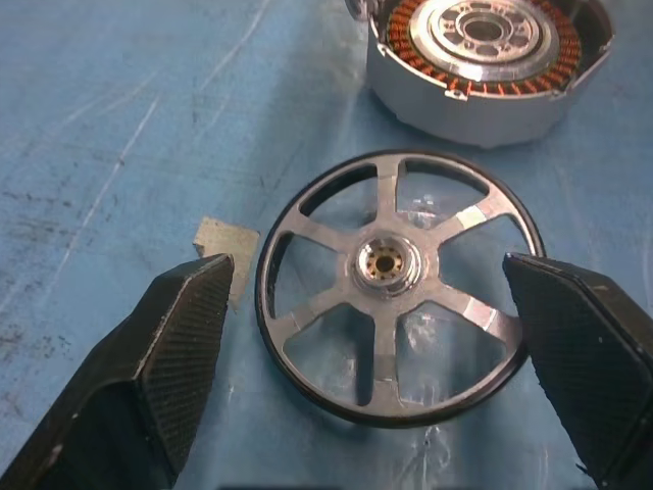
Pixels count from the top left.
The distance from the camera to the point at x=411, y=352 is 12.7 cm.
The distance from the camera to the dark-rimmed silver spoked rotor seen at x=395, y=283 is 10.8 cm.
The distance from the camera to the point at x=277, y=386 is 12.5 cm.
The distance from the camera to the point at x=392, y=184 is 12.5 cm.
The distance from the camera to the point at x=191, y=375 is 7.5 cm.
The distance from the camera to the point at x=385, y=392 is 10.1 cm.
